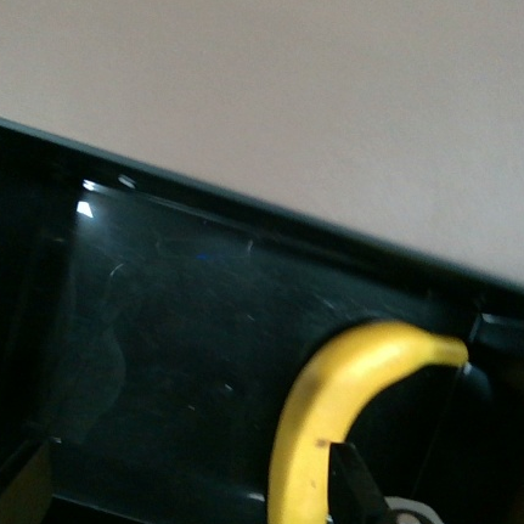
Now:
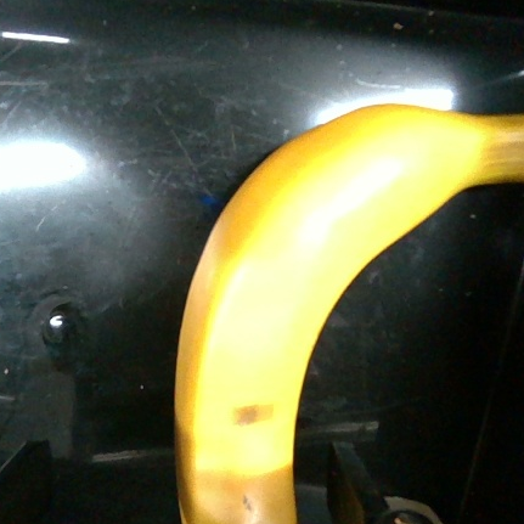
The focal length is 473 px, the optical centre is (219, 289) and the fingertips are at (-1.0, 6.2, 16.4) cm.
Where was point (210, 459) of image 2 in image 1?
[301, 460]
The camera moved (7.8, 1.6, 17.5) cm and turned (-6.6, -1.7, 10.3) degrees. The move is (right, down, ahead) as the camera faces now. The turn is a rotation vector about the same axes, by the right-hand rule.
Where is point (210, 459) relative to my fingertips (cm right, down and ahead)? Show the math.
Match in image 1: (301, 460)
Lens distortion: small
Without the rotation = (301, 460) rotated by (6.6, 1.7, -10.3) degrees = (336, 384)
Parallax in x = 336 - 210 = 126 px
Pixels from centre = 336 - 219 = 117 px
Depth = (focal length * move right - pixels from centre * move ahead) / parallax = (473 * 7.8 - 117 * 17.5) / 126 = (3689.4 - 2047.5) / 126 = 1641.9 / 126 = 13.0 cm
Right of the camera = (x - centre x) * depth / focal length = (210 - 219) * 13.0 / 473 = -0.2 cm
Down from the camera = (y - centre y) * depth / focal length = (459 - 289) * 13.0 / 473 = 4.7 cm
Offset = (right, down, depth) - fingertips = (-0.2, 4.7, 13.0) - (-1.0, 6.2, 16.4) = (0.8, -1.5, -3.4) cm
Is that point where the fingertips would close? no
